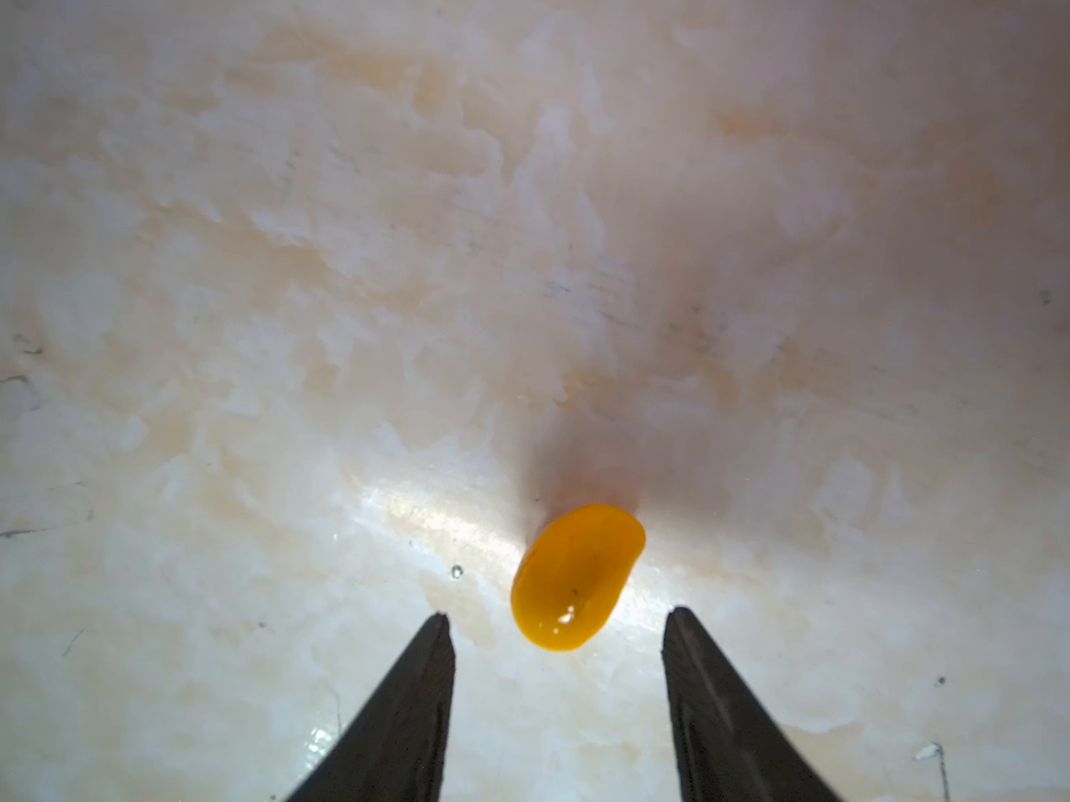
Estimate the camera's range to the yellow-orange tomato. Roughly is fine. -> 11 cm
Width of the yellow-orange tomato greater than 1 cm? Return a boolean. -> true
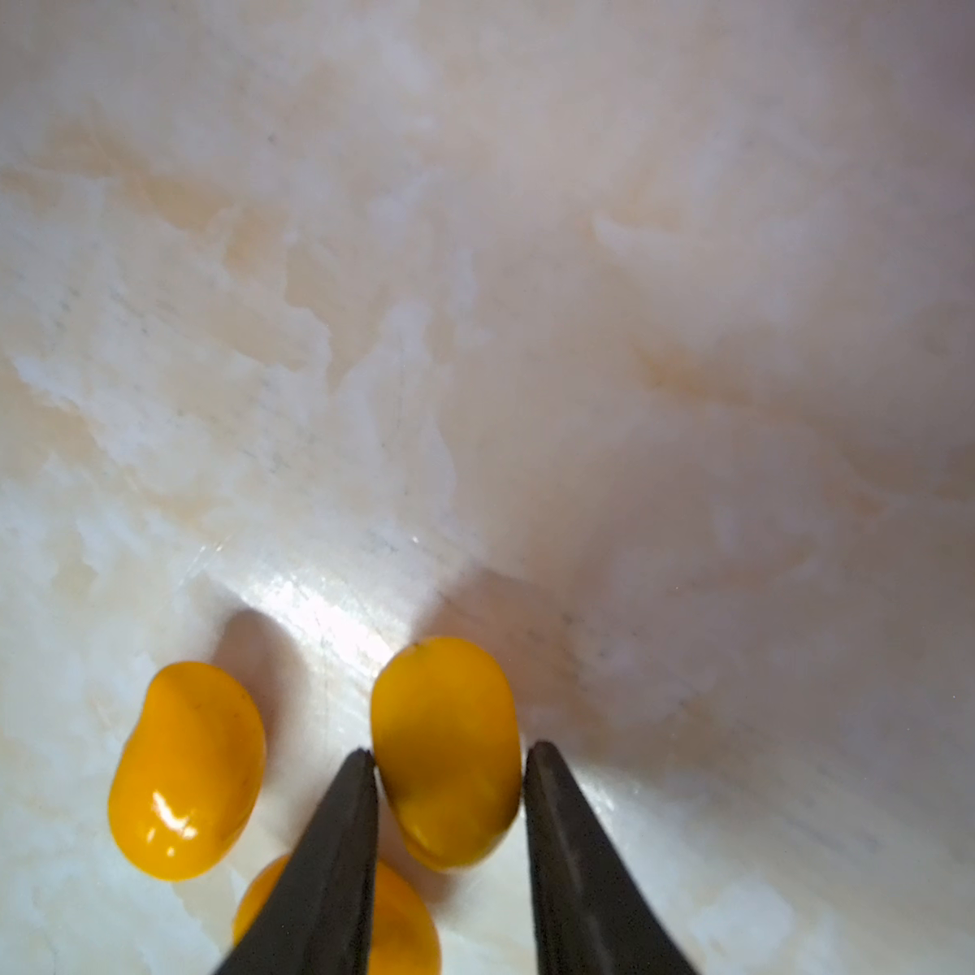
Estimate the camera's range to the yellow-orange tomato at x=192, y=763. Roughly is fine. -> 10 cm
